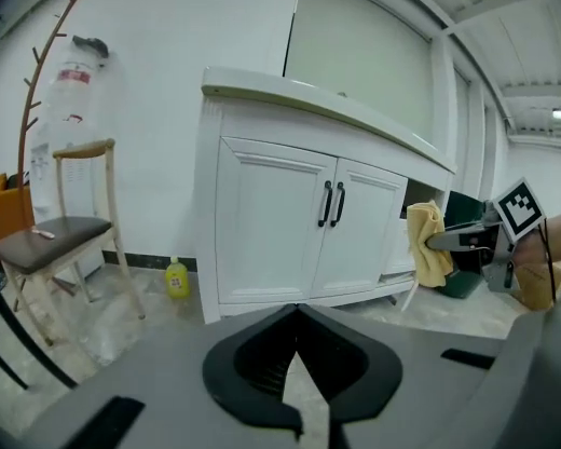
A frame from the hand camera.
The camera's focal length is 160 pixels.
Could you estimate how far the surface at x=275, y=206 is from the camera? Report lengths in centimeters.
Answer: Its depth is about 40cm.
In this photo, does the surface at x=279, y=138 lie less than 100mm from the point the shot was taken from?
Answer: no
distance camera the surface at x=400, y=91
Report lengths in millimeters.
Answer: That's 948mm.
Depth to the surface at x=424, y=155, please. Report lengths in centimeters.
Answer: Depth: 43cm.
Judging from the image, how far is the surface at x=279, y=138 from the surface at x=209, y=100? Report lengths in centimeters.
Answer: Approximately 18cm.
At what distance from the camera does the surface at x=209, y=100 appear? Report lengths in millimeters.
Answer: Maybe 292mm.
